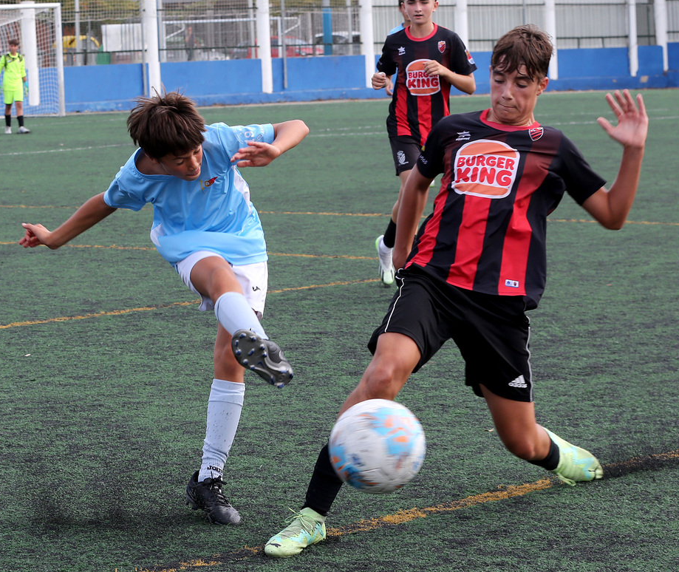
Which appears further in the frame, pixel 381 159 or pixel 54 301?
pixel 381 159

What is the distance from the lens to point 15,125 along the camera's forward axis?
85.0 feet

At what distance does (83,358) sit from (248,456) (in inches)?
71.9

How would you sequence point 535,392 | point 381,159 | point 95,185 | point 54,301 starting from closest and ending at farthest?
point 535,392 → point 54,301 → point 95,185 → point 381,159

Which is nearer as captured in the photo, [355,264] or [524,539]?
[524,539]

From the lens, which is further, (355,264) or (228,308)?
(355,264)

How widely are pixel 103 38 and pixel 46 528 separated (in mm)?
30453

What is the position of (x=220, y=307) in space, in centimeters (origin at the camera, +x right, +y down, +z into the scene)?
(-38, 7, 336)

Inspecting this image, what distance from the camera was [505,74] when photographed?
11.2 ft

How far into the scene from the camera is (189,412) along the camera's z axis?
469 cm

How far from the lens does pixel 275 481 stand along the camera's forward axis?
387 centimetres

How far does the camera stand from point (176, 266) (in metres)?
3.76

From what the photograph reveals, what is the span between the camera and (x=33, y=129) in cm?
2418

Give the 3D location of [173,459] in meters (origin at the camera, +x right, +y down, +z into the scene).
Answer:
(-0.64, 0.67, 4.12)

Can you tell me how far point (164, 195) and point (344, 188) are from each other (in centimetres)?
932

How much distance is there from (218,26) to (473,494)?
3224cm

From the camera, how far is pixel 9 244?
9416 millimetres

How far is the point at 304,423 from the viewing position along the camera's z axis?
14.8 ft

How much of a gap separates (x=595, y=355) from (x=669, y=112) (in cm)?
2084

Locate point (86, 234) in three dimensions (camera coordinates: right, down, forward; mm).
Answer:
(-2354, -478, 9879)

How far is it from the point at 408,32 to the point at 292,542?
5.45 meters

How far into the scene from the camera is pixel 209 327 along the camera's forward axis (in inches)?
248

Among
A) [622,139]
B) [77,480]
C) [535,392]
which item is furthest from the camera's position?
[535,392]
